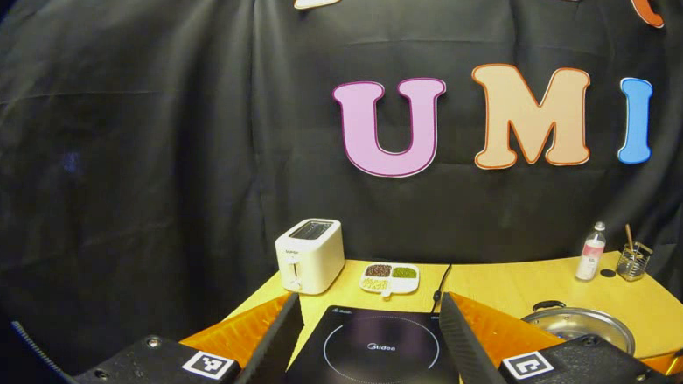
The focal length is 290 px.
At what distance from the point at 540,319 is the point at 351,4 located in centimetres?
102.7

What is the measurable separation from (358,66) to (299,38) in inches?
9.05

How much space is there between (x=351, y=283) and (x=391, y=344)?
29.9 centimetres

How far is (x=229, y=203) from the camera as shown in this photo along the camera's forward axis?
805mm

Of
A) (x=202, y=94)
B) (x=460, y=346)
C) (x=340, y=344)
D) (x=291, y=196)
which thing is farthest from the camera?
(x=291, y=196)

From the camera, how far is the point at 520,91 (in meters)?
0.561

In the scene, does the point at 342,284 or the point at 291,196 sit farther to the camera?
the point at 291,196

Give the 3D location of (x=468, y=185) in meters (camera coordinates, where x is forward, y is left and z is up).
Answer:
(0.695, -0.339, 0.018)

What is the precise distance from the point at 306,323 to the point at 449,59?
2.673 ft

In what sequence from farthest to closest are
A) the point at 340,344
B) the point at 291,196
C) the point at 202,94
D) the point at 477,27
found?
1. the point at 291,196
2. the point at 202,94
3. the point at 477,27
4. the point at 340,344

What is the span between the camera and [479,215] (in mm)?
706

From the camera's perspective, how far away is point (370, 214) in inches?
31.63

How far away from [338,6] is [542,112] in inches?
27.16

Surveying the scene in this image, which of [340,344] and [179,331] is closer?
[340,344]

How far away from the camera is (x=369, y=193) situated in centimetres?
78.8

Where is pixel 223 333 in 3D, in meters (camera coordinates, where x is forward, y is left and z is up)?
(0.101, 0.054, -0.071)

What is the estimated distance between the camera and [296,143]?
81.3 cm

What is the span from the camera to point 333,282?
0.719 metres

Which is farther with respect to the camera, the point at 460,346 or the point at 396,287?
the point at 396,287

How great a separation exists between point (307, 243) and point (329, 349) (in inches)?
11.60

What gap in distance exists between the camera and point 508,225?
27.06 inches

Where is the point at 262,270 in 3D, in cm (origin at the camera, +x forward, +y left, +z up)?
(90.1, 27.3, -30.7)

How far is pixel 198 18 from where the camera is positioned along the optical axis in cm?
61.5
